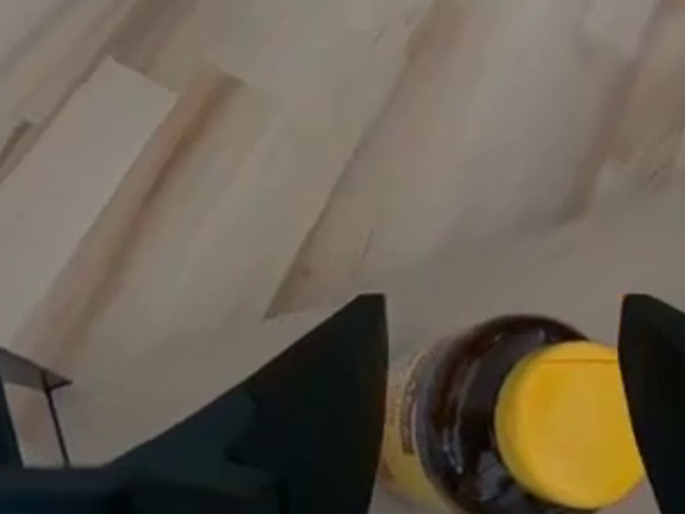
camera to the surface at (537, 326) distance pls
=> The depth is 9.4 inches.
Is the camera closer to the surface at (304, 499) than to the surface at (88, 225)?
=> yep
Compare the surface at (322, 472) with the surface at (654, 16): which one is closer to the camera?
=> The surface at (322, 472) is closer to the camera.
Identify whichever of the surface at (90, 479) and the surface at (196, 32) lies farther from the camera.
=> The surface at (196, 32) is further.
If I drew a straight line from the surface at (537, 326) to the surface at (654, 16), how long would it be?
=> The distance is about 13.3 inches.
